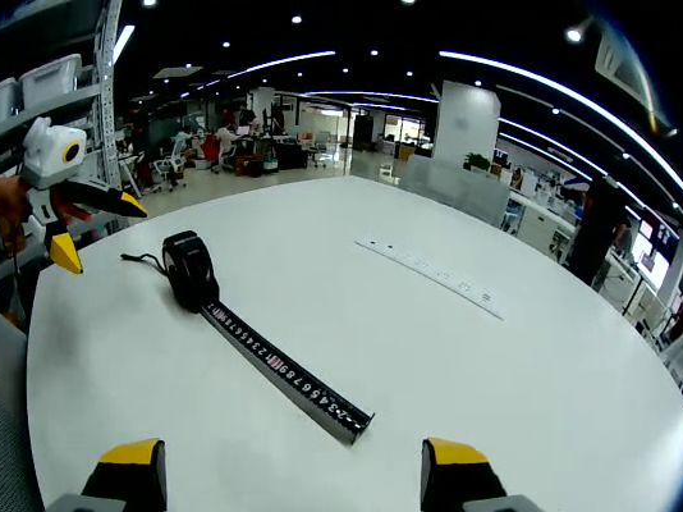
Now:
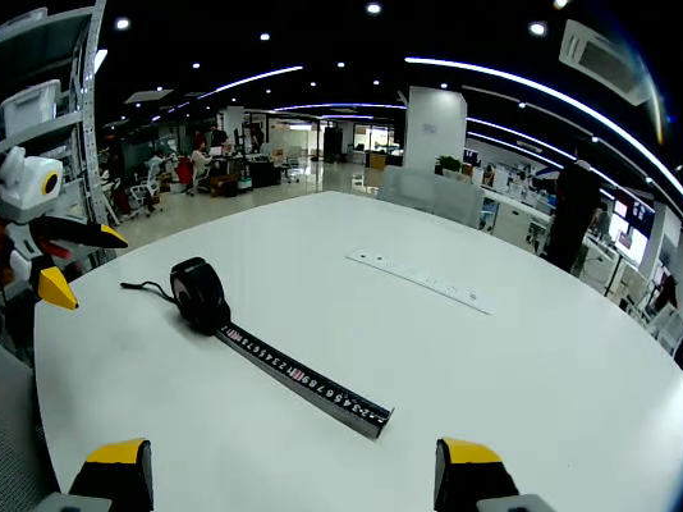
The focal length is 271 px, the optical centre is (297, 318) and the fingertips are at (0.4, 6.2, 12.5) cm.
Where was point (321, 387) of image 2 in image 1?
[299, 379]
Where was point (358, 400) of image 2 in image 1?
[337, 398]
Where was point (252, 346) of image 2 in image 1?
[235, 327]
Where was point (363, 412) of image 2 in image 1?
[340, 414]
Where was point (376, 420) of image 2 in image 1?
[353, 424]
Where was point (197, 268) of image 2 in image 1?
[187, 241]
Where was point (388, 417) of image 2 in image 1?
[366, 423]
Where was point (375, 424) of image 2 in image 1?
[351, 429]
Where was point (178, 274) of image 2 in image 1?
[168, 247]
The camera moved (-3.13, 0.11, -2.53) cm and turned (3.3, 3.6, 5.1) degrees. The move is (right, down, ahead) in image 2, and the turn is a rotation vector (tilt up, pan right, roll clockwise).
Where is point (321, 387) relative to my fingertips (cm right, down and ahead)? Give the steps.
In image 1: (299, 379)
Lens distortion: small
Without the rotation = (299, 379) rotated by (-3.3, -3.6, -5.1) degrees = (288, 396)
Shift in x = 288 - 321 = -33 px
Pixels from centre = 288 - 297 = -9 px
Depth = (focal length * move right - pixels from centre * move ahead) / shift = (271 * (-3.13) - (-9) * (-2.53)) / (-33) = (-848.23 - 22.77) / (-33) = -871 / (-33) = 26.4 cm
Right of the camera: about 2.4 cm
Down from the camera: about 6.9 cm
Offset = (right, down, depth) - fingertips = (2.4, 6.9, 26.4) - (0.4, 6.2, 12.5) = (2.0, 0.7, 13.9) cm
Between the fingers? no
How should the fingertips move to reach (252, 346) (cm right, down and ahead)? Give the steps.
In image 1: (235, 327)
Lens distortion: small
Without the rotation = (235, 327) rotated by (-3.3, -3.6, -5.1) degrees = (218, 349)
Shift in x = 218 - 252 = -34 px
Pixels from centre = 218 - 297 = -79 px
Depth = (focal length * move right - pixels from centre * move ahead) / shift = (271 * (-3.13) - (-79) * (-2.53)) / (-34) = (-848.23 - 199.87) / (-34) = -1048.1 / (-34) = 30.8 cm
Right of the camera = (x - centre x) * depth / focal length = (252 - 297) * 30.8 / 271 = -5.1 cm
Down from the camera = (y - centre y) * depth / focal length = (346 - 318) * 30.8 / 271 = 3.2 cm
Offset = (right, down, depth) - fingertips = (-5.1, 3.2, 30.8) - (0.4, 6.2, 12.5) = (-5.5, -3.0, 18.3) cm
Between the fingers? no
